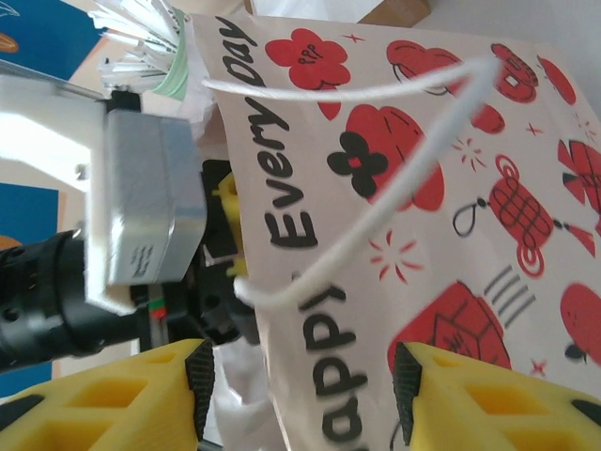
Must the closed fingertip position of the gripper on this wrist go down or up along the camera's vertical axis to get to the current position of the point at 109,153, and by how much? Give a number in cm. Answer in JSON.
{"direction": "up", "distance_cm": 5.3}

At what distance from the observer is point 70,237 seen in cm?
16.4

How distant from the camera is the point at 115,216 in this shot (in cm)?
9.1

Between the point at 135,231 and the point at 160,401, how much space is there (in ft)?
0.147

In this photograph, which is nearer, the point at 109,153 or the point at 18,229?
the point at 109,153

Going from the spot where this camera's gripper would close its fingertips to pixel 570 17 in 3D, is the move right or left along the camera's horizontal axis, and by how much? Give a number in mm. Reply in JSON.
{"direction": "right", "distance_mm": 222}

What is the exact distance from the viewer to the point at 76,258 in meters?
0.155

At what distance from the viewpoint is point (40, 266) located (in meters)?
0.153

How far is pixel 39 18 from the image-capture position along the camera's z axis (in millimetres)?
648

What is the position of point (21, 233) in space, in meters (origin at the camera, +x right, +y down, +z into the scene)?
(-0.570, 0.016, 0.750)

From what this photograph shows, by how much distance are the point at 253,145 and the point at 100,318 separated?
9.7 centimetres

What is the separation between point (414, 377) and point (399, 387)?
0.044 feet

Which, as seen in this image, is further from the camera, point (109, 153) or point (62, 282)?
point (62, 282)

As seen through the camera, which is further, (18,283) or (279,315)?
(18,283)

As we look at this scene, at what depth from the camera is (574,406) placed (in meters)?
0.062

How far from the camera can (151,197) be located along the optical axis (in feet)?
0.309

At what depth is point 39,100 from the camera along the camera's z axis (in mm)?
96

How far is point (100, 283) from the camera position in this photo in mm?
110

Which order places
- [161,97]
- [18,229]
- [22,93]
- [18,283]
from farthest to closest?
1. [18,229]
2. [161,97]
3. [18,283]
4. [22,93]

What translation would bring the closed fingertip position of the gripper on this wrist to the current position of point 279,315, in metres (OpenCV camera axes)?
(-0.007, -0.007, 0.018)

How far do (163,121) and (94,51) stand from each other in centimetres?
80.5

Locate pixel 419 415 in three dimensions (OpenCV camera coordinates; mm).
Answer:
(26, 40, 78)

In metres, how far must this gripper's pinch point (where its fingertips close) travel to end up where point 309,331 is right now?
0.021

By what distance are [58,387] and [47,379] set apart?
86.2 cm

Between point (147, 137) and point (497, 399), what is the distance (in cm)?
10.5

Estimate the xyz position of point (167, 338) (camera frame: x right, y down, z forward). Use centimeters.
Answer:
(-5.1, 4.4, 14.3)

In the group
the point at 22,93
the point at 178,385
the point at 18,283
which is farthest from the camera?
the point at 18,283
